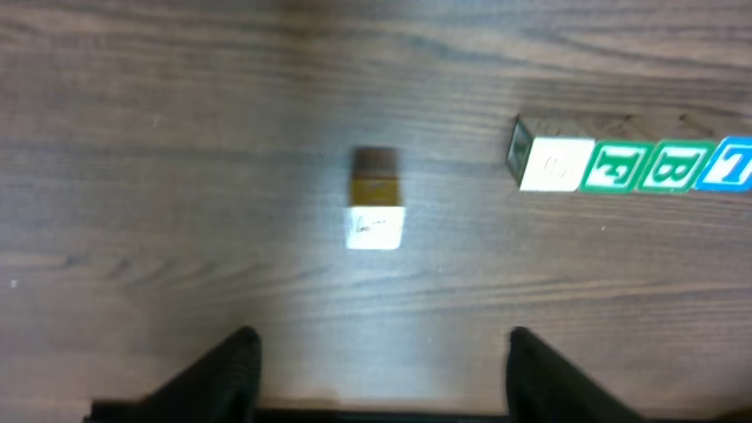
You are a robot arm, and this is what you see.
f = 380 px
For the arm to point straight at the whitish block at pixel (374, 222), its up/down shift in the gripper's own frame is 1.0 inches down.
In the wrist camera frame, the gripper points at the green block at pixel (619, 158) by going up.
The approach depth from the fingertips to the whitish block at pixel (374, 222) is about 4.6 inches.
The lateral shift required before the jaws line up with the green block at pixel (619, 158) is 4.8 inches to the right.
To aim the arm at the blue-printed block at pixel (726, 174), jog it 7.1 inches to the right and 0.2 inches up.
